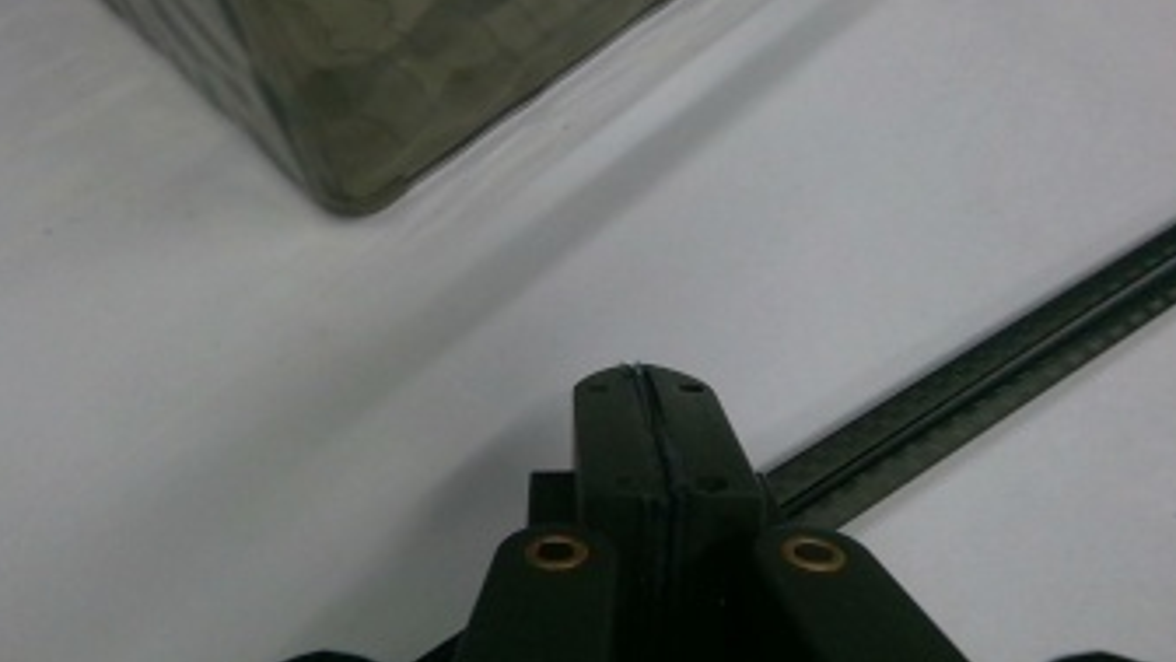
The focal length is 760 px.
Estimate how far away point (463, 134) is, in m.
0.14
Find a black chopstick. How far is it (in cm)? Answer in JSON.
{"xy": [1044, 313], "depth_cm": 13.4}
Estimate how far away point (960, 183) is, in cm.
14.6
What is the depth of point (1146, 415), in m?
0.13
